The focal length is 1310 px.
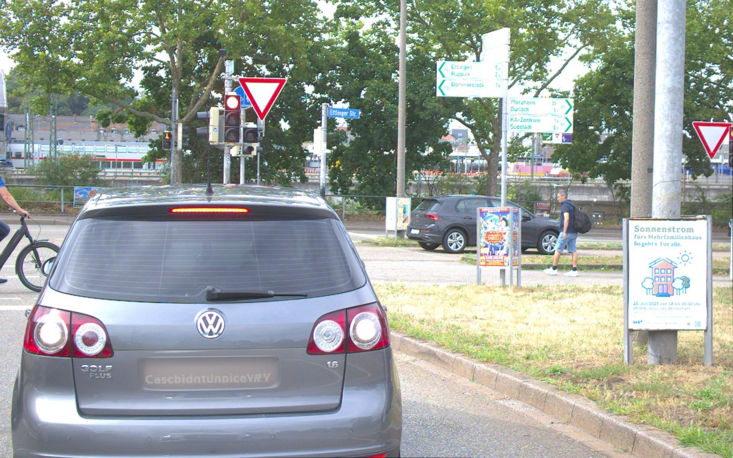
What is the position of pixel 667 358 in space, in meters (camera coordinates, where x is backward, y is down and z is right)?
(-10.23, 1.04, 2.38)

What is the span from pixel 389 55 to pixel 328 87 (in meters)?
2.46

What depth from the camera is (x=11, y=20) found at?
4284cm

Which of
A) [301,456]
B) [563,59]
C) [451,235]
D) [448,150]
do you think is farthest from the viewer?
[563,59]

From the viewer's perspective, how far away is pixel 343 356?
18.1 ft

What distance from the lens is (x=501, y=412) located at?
915 cm

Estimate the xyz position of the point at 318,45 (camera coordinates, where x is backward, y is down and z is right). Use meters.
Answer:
(-42.73, -5.81, -1.49)

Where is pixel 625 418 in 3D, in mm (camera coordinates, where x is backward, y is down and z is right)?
(-8123, 1198, 1625)

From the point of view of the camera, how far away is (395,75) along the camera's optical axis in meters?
46.1

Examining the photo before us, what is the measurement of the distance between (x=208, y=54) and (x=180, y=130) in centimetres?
692

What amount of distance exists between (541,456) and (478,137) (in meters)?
42.9

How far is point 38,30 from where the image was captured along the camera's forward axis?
42.9 metres

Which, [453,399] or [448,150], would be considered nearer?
[453,399]

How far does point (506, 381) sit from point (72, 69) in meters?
35.4

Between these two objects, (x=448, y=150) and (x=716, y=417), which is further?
(x=448, y=150)

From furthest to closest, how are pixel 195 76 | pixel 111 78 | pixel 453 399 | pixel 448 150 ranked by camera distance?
1. pixel 448 150
2. pixel 195 76
3. pixel 111 78
4. pixel 453 399

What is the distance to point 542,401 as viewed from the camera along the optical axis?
9249 millimetres

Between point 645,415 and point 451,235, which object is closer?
point 645,415

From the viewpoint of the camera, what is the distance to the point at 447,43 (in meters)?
51.6

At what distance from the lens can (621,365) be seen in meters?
10.3

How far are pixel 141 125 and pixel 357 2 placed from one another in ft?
30.1

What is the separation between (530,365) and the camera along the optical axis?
10415 mm

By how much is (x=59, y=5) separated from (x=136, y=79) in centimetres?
341
